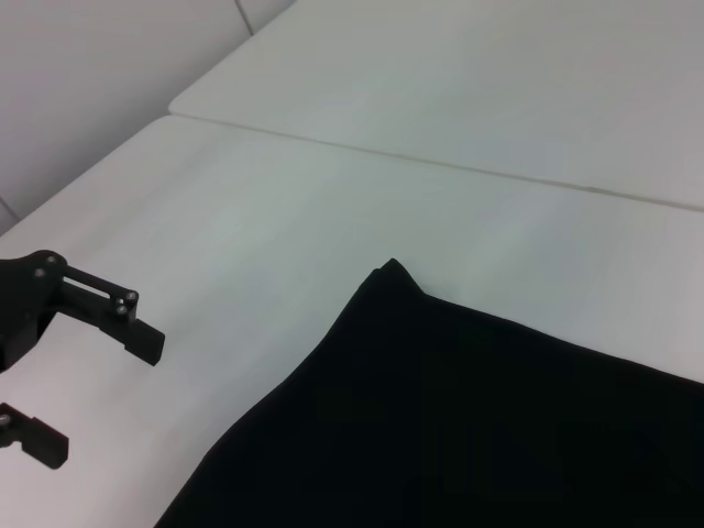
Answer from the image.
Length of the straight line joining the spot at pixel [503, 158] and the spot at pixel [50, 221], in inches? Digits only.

19.7

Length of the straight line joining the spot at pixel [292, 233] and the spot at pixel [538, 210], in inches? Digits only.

7.9

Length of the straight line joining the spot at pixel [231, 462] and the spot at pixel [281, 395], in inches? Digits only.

2.0

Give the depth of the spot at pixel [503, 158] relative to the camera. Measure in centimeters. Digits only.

51.7

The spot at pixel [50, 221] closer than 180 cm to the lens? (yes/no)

Yes.

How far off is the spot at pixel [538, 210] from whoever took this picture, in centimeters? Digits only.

46.0

